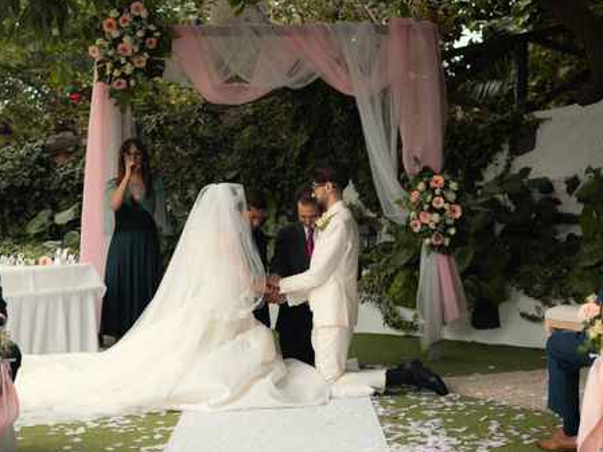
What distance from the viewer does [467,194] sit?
432 inches

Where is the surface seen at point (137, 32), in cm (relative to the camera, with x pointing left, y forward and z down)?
(127, 889, -150)

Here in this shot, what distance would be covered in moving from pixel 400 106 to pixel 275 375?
3140 millimetres

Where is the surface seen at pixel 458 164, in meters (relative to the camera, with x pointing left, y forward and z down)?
(-1.52, 11.20, -0.59)

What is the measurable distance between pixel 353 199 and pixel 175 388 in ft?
18.0

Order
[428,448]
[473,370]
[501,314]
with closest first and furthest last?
[428,448] < [473,370] < [501,314]

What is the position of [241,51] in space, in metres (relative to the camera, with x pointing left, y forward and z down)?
(0.49, 9.35, -1.42)

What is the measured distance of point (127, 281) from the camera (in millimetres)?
9152

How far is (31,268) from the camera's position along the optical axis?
326 inches

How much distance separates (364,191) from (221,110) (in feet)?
6.80

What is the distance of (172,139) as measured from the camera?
504 inches

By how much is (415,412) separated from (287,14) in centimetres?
723

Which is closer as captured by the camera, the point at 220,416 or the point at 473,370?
the point at 220,416

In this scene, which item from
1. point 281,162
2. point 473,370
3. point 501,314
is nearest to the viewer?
point 473,370

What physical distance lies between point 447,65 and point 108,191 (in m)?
4.37

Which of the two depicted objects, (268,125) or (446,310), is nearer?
(446,310)

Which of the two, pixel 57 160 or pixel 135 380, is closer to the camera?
pixel 135 380

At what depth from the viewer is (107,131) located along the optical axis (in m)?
9.31

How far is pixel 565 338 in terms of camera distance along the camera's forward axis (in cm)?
551

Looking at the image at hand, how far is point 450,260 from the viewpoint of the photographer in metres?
9.24

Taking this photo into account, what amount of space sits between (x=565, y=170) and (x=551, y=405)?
5108 mm

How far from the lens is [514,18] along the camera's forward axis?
12436mm

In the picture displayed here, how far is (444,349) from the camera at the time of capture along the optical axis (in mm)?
9896
